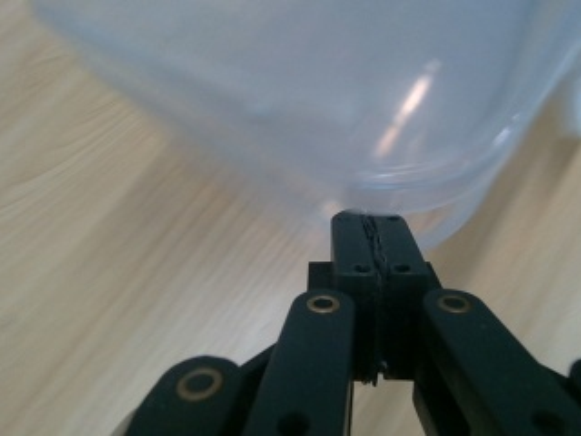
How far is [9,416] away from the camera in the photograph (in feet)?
0.731

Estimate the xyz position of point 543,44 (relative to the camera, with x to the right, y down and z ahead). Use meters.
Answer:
(0.173, -0.118, 0.253)

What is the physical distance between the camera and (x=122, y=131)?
27.5 centimetres

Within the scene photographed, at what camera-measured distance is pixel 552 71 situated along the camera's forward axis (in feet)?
0.812

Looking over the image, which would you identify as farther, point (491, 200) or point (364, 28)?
point (364, 28)

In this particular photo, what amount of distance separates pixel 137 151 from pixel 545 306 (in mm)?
269

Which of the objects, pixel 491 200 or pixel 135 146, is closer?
pixel 491 200

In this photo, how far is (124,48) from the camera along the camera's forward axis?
0.977ft

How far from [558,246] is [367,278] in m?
0.200

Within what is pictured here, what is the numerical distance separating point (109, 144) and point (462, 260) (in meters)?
0.238

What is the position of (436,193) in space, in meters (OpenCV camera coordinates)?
(0.091, -0.015, 0.237)

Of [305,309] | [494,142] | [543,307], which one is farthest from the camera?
[494,142]

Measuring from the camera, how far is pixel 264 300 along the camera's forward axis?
22.9 cm

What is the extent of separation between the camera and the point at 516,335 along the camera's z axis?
210 millimetres

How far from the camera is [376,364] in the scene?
8.1cm

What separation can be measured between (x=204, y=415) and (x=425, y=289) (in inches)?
1.92

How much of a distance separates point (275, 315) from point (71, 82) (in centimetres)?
22.0

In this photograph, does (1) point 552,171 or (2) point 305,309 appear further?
(1) point 552,171

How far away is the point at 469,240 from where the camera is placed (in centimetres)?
22.8

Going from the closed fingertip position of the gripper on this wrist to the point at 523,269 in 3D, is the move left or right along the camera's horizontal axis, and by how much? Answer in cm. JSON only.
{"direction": "right", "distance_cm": 11.7}

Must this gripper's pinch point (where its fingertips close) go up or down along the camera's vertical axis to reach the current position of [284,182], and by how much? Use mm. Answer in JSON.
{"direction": "up", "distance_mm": 30}

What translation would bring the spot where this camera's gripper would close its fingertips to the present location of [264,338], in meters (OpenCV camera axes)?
(-0.034, 0.060, 0.111)

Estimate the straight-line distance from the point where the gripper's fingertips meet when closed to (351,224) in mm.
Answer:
6

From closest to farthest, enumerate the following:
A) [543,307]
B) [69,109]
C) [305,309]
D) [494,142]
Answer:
[305,309] → [543,307] → [494,142] → [69,109]

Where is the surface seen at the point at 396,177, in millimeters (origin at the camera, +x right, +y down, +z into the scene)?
(67, -26, 242)

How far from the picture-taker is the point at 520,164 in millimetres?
239

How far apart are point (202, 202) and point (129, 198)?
0.047 metres
